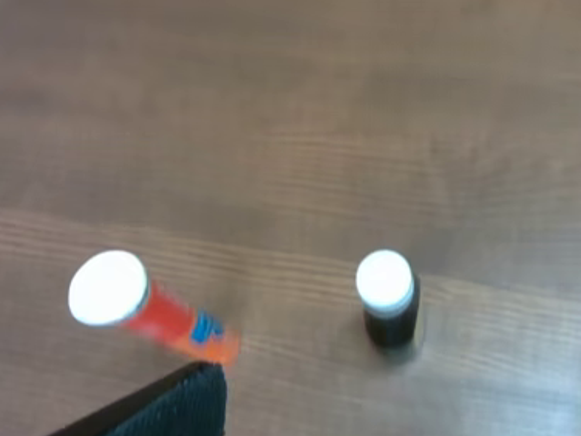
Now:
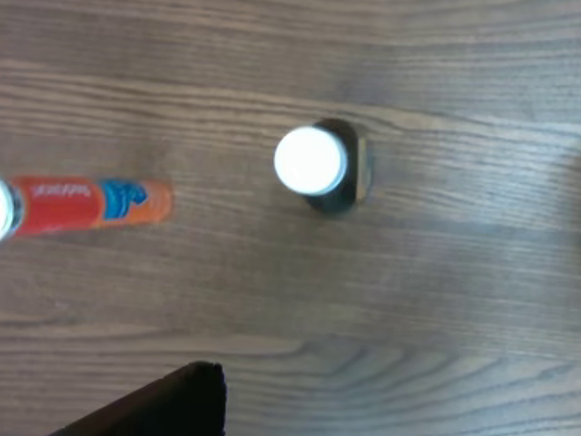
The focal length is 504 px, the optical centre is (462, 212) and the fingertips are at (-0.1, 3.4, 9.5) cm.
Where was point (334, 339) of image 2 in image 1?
out of view
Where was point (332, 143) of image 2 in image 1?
[406, 266]
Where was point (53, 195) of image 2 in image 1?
[167, 299]
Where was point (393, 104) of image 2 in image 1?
[447, 273]
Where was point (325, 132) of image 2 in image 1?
[401, 257]
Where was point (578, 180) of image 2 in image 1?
out of view
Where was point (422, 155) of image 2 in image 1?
[471, 318]
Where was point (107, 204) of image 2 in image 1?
[196, 324]
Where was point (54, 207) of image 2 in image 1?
[164, 309]
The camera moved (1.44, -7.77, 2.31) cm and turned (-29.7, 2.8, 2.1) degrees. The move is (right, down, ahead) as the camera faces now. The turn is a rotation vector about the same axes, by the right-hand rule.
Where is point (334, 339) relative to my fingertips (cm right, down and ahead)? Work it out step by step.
In image 1: out of view, so can't triangulate
Depth by eye ≈ 33.9 cm
Right of the camera = (x - centre x) × depth / focal length = (334 - 462) × 33.9 / 504 = -8.6 cm
Down from the camera = (y - centre y) × depth / focal length = (339 - 212) × 33.9 / 504 = 8.5 cm
Offset = (right, down, depth) - fingertips = (-8.6, 8.5, 33.9) - (-0.1, 3.4, 9.5) = (-8.5, 5.1, 24.4) cm
Between the fingers? no
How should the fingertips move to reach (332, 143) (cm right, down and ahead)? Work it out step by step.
In image 1: (406, 266)
Lens distortion: small
With the camera's turn undone = (406, 266) rotated by (29.7, -2.8, -2.1) degrees = (372, -6)
Disparity in y = -6 - 143 = -149 px
Pixels from centre = -6 - 212 = -218 px
Depth = (focal length × move down - pixels from centre × move ahead) / disparity = (504 × (-7.77) - (-218) × 2.31) / (-149) = (-3916.08 - (-503.58)) / (-149) = -3412.5 / (-149) = 22.9 cm
Right of the camera = (x - centre x) × depth / focal length = (332 - 462) × 22.9 / 504 = -5.9 cm
Down from the camera = (y - centre y) × depth / focal length = (143 - 212) × 22.9 / 504 = -3.1 cm
Offset = (right, down, depth) - fingertips = (-5.9, -3.1, 22.9) - (-0.1, 3.4, 9.5) = (-5.8, -6.5, 13.4) cm
Between the fingers? no
